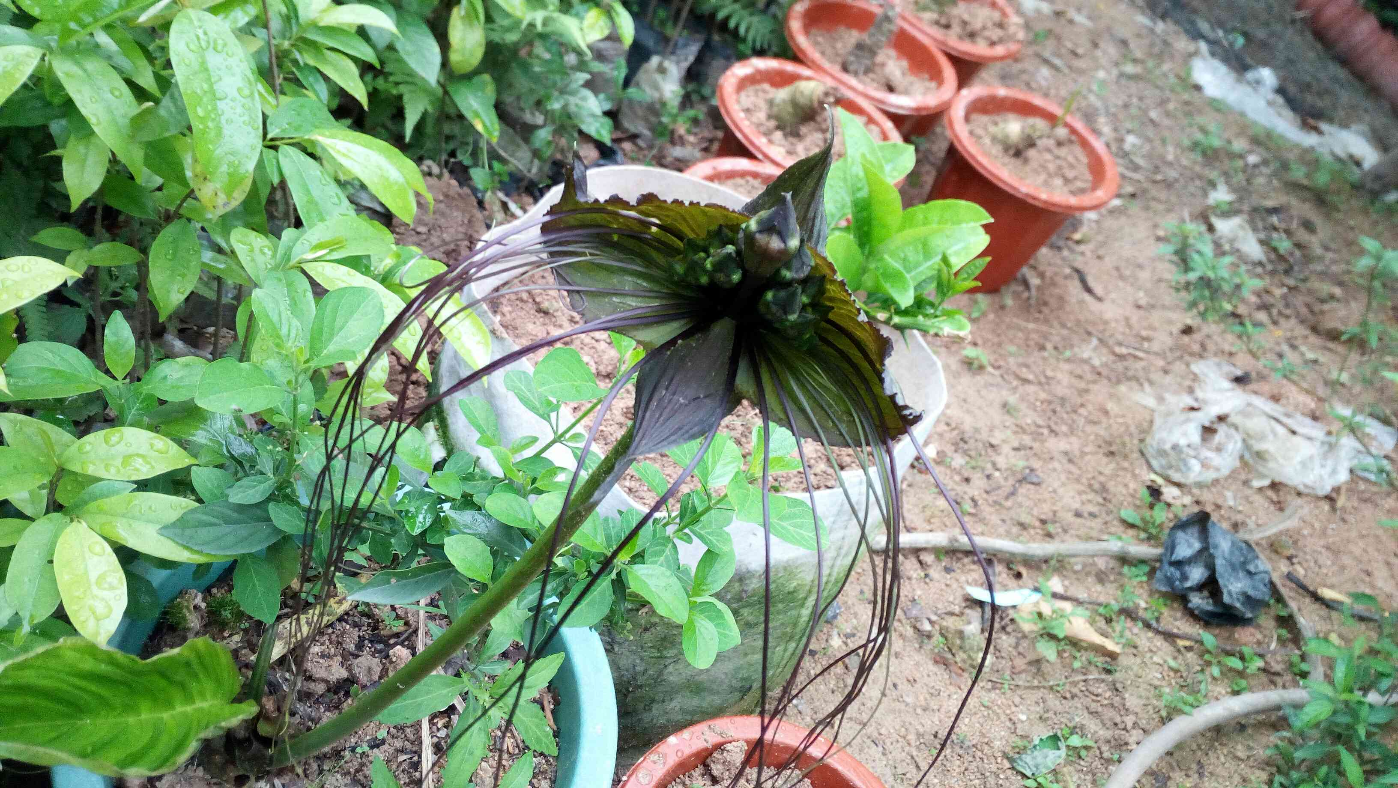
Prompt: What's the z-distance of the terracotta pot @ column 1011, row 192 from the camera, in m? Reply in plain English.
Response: From where the picture was taken, the terracotta pot @ column 1011, row 192 is about 1.270 m away.

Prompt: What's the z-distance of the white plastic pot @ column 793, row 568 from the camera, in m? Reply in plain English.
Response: From where the picture was taken, the white plastic pot @ column 793, row 568 is about 0.737 m away.

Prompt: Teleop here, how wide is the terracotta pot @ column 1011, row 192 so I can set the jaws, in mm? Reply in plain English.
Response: Measured across, the terracotta pot @ column 1011, row 192 comes to 197 mm.

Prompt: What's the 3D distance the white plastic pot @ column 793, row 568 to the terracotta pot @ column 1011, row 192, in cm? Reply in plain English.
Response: The terracotta pot @ column 1011, row 192 lies at a distance from the white plastic pot @ column 793, row 568 of about 69.2 cm.

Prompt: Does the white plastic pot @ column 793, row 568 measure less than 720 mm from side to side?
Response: Yes.

